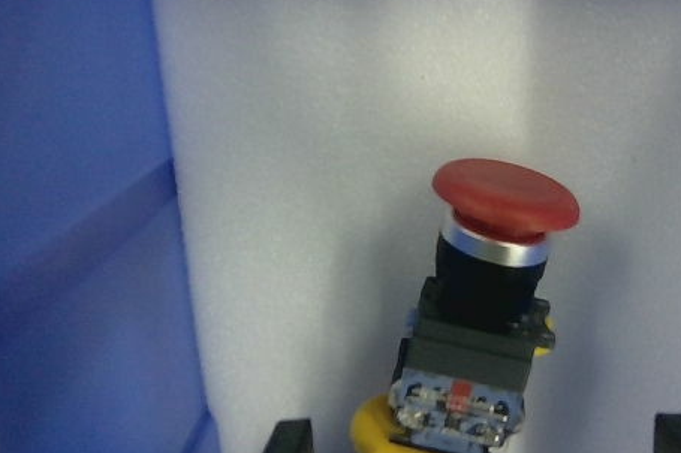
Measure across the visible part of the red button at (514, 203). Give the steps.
Actual span ≈ 3.8 cm
Edge pixels: (433, 183), (577, 219)
Span in pixels = √((577 − 433)² + (219 − 183)²) = 148 px
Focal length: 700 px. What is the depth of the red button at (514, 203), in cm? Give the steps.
Depth = focal length × actual span ÷ span in pixels = 700 × 3.8 ÷ 148 = 18.0 cm
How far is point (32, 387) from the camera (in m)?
0.134
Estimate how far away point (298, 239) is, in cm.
20.7
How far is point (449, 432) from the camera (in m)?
0.183
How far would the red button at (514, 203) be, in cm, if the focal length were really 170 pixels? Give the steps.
Depth = focal length × actual span ÷ span in pixels = 170 × 3.8 ÷ 148 = 4.4 cm
